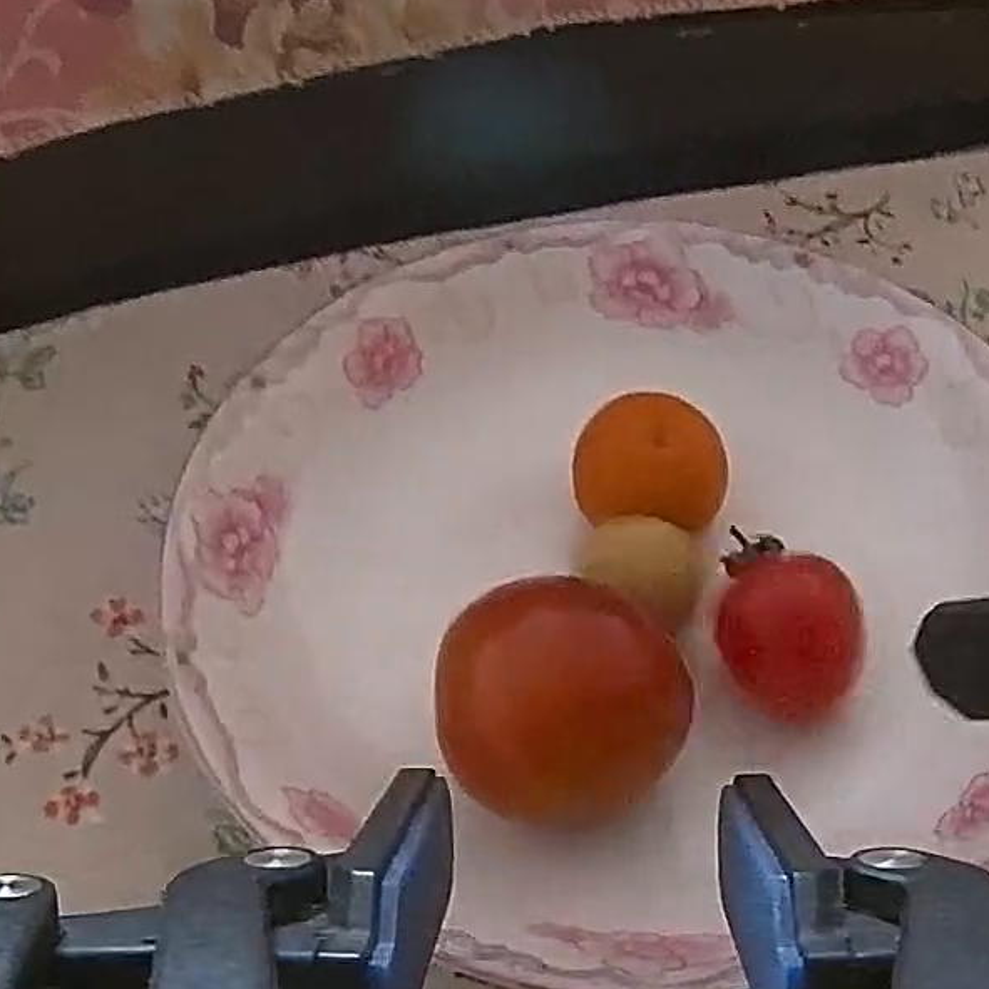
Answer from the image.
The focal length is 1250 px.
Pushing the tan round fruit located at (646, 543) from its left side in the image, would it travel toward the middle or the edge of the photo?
The edge.

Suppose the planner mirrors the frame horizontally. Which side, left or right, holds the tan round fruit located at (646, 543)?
Left.

